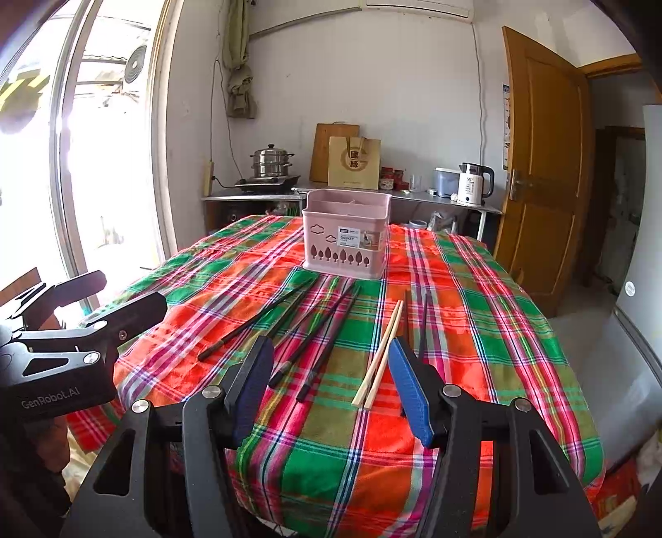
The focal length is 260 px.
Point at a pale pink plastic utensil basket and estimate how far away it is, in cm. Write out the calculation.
Position in the image: (346, 224)
Endpoints: (304, 230), (387, 237)
Span in pixels = √((387 - 304)² + (237 - 230)²) = 83 px
Actual span ≈ 14.5 cm
Depth = focal length · actual span / span in pixels = 260 · 14.5 / 83 = 45.4 cm
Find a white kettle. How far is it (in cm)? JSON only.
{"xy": [472, 193], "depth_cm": 116.3}
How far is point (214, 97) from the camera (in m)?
1.27
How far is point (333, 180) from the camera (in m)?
1.48
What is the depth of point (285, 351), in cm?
28.0
